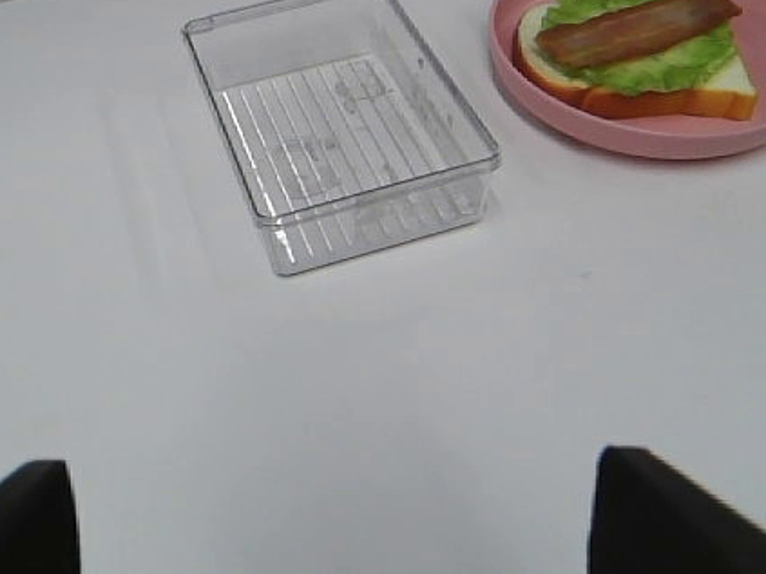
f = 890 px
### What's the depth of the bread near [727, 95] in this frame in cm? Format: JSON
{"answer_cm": 52.3}

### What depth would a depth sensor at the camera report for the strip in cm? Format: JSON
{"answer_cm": 54.7}

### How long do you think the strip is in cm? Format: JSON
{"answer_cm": 12.3}

